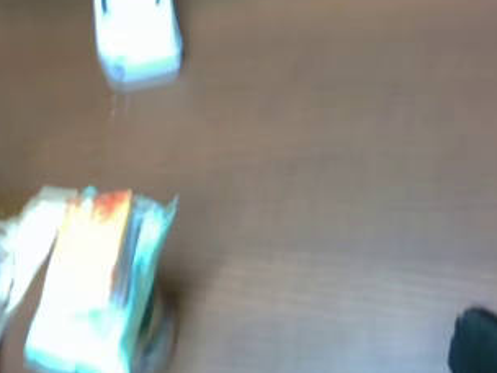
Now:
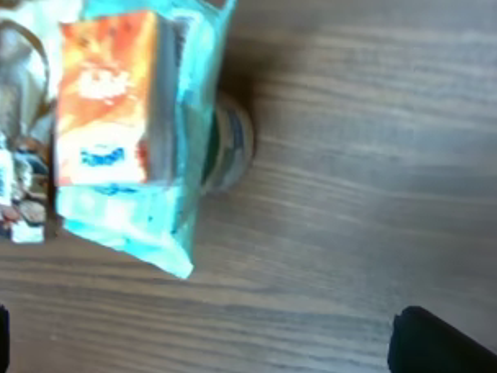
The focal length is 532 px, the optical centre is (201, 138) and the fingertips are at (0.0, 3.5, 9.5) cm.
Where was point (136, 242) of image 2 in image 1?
[85, 366]
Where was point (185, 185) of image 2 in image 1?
[131, 317]
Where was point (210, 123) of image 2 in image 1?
[150, 292]
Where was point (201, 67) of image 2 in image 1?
[151, 244]
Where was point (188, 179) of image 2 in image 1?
[133, 315]
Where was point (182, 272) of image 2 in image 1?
out of view
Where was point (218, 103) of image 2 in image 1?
[155, 285]
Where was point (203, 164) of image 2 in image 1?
[143, 315]
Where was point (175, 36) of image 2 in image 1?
[137, 222]
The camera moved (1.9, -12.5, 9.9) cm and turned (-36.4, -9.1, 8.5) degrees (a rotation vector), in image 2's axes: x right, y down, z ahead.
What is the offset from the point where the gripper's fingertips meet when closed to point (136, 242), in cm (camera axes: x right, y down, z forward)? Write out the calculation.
In image 1: (85, 366)
Lens distortion: small
Corrected for the turn = (85, 366) rotated by (36.4, 9.1, -8.5) degrees = (185, 20)
Shift in y = 20 - 242 = -222 px
Pixels from centre = 20 - 138 = -118 px
Depth = (focal length * move down - pixels from centre * move ahead) / shift = (532 * (-12.5) - (-118) * 9.9) / (-222) = (-6650 - (-1168.2)) / (-222) = -5481.8 / (-222) = 24.7 cm
Right of the camera = (x - centre x) * depth / focal length = (136 - 201) * 24.7 / 532 = -3.0 cm
Down from the camera = (y - centre y) * depth / focal length = (242 - 138) * 24.7 / 532 = 4.8 cm
From the fingertips = (right, down, depth) - fingertips = (-3.0, 4.8, 24.7) - (0.0, 3.5, 9.5) = (-3.0, 1.3, 15.2) cm
Between the fingers? no
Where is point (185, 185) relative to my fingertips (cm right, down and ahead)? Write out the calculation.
In image 1: (131, 317)
Lens distortion: small
Corrected for the turn = (131, 317) rotated by (36.4, 9.1, -8.5) degrees = (220, -30)
Shift in y = -30 - 185 = -215 px
Pixels from centre = -30 - 138 = -168 px
Depth = (focal length * move down - pixels from centre * move ahead) / shift = (532 * (-12.5) - (-168) * 9.9) / (-215) = (-6650 - (-1663.2)) / (-215) = -4986.8 / (-215) = 23.2 cm
Right of the camera = (x - centre x) * depth / focal length = (185 - 201) * 23.2 / 532 = -0.7 cm
Down from the camera = (y - centre y) * depth / focal length = (185 - 138) * 23.2 / 532 = 2.0 cm
From the fingertips = (right, down, depth) - fingertips = (-0.7, 2.0, 23.2) - (0.0, 3.5, 9.5) = (-0.7, -1.5, 13.7) cm
Between the fingers? no
